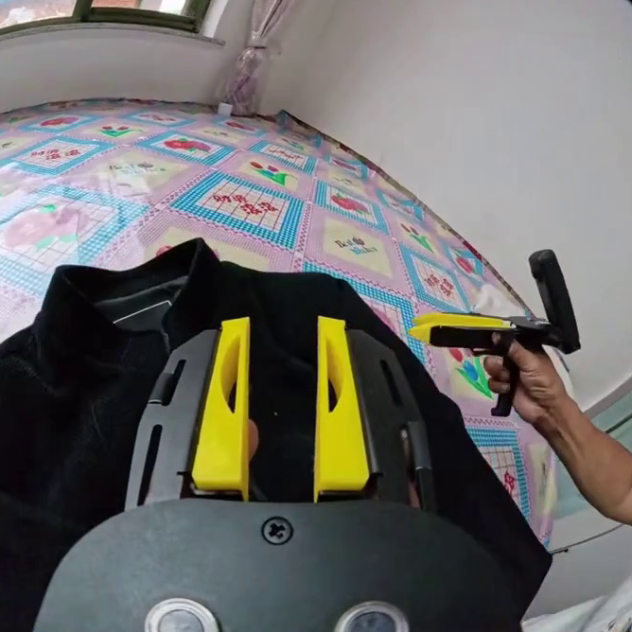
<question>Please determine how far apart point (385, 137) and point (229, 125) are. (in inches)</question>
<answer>Estimated: 29.3 inches.</answer>
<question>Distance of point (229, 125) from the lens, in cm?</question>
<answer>It's 95.4 centimetres away.</answer>
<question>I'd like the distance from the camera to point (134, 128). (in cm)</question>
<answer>Looks like 62.1 centimetres.</answer>
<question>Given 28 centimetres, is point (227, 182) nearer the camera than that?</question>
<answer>nope</answer>
